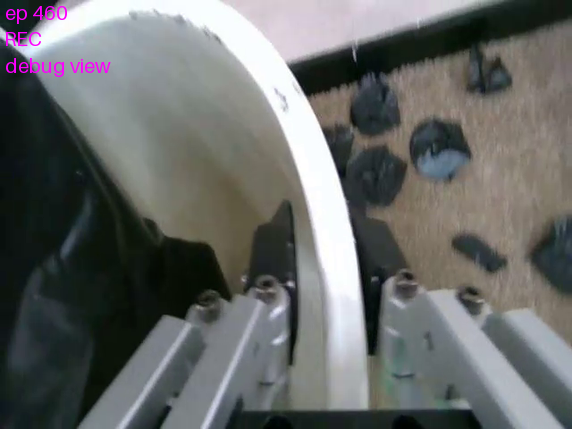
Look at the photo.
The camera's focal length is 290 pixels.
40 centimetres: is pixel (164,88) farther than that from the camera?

Nope.

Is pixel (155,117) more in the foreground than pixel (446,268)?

Yep.

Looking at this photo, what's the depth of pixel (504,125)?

35.4 centimetres.

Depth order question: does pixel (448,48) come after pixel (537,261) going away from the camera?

Yep.

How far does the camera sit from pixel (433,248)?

34.1 centimetres.

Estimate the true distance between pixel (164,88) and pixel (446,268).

32.2 centimetres.

